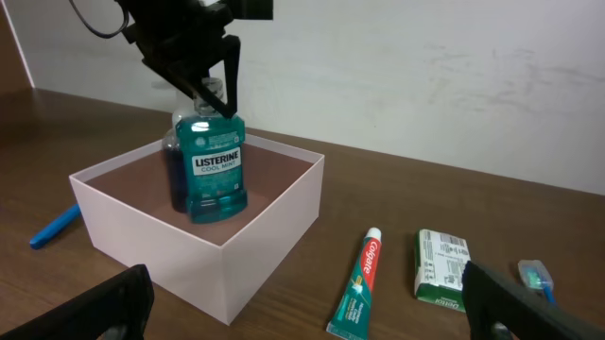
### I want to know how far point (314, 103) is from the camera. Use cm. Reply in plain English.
Close to 62.5 centimetres.

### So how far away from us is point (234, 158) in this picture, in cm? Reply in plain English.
Roughly 36.3 centimetres.

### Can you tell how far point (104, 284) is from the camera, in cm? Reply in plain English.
Roughly 7.8 centimetres from the viewpoint.

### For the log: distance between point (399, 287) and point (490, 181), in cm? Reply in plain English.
Around 33.7 centimetres, point to point.

